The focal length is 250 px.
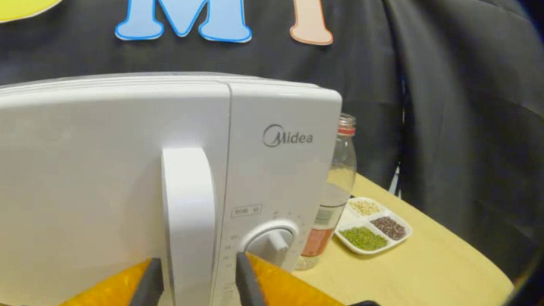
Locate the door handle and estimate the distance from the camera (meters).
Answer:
(189, 230), 0.100 meters

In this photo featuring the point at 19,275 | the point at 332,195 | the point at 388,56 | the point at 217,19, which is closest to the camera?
the point at 19,275

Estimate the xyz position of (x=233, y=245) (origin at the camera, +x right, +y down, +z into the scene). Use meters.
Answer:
(-0.023, 0.073, 0.159)

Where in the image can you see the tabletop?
(413,284)

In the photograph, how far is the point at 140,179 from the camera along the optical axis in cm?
11.3

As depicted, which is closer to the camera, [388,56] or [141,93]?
[141,93]

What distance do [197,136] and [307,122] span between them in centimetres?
6.6

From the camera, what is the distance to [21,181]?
0.08m

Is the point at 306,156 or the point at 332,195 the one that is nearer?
the point at 306,156

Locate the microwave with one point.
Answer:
(47, 191)

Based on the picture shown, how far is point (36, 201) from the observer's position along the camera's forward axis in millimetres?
88

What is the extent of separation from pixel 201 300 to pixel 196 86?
143 mm

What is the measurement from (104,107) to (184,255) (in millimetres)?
89

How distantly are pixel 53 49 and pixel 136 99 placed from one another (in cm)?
55.8

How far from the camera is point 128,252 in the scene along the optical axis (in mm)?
125

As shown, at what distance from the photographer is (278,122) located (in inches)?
5.40

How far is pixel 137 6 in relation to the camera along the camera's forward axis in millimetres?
447

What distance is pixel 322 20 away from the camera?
73.9cm

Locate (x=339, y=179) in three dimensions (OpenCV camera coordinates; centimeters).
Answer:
(7.7, 3.2, 26.8)

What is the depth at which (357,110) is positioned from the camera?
2.799 ft
